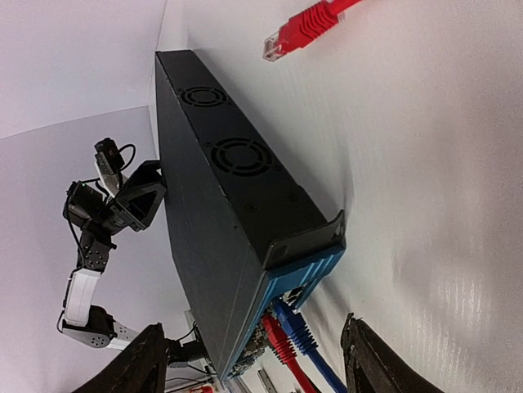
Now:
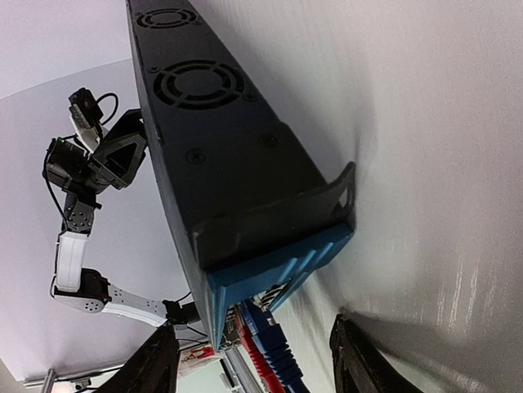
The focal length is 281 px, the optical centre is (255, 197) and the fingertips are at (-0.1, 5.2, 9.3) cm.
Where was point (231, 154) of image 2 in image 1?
[272, 206]
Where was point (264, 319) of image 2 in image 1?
[290, 310]
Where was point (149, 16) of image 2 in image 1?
[189, 93]
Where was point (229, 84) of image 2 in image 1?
[261, 158]
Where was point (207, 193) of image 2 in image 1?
[263, 229]
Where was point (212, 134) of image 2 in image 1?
[258, 193]
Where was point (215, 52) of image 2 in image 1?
[247, 131]
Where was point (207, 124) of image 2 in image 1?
[254, 187]
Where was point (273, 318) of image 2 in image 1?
[296, 310]
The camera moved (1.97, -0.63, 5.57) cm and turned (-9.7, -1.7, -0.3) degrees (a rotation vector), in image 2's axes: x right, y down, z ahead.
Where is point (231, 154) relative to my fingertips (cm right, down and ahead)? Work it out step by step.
Same point in image 1: (272, 206)
Lens distortion: small
With the camera's turn undone = (272, 206) rotated by (9.7, 1.7, 0.3) degrees = (281, 158)
Disparity in x = 281 − 231 = 50 px
Pixels from centre = 281 − 255 = 26 px
Depth = (focal length × move right − pixels from centre × move ahead) / disparity = (281 × 1.97 − 26 × 5.57) / 50 = (553.57 − 144.82) / 50 = 408.75 / 50 = 8.2 cm
Right of the camera = (x − centre x) × depth / focal length = (231 − 255) × 8.2 / 281 = -0.7 cm
Down from the camera = (y − centre y) × depth / focal length = (154 − 197) × 8.2 / 281 = -1.3 cm
From the fingertips = (right, down, depth) − fingertips = (-0.7, -1.3, 8.2) − (-0.1, 5.2, 9.3) = (-0.6, -6.5, -1.1) cm
Is that point where the fingertips would close? no
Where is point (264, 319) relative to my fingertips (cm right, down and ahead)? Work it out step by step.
Same point in image 1: (290, 310)
Lens distortion: small
With the camera's turn undone = (290, 310) rotated by (9.7, 1.7, 0.3) degrees = (296, 258)
Disparity in y = 258 − 319 = -61 px
Pixels from centre = 258 − 197 = 61 px
Depth = (focal length × move down − pixels from centre × move ahead) / disparity = (281 × (-0.63) − 61 × 5.57) / (-61) = (-177.03 − 339.77) / (-61) = -516.8 / (-61) = 8.5 cm
Right of the camera ≈ 0.3 cm
Down from the camera ≈ 3.9 cm
From the fingertips = (right, down, depth) − fingertips = (0.3, 3.9, 8.5) − (-0.1, 5.2, 9.3) = (0.4, -1.3, -0.8) cm
Is that point where the fingertips would close? maybe
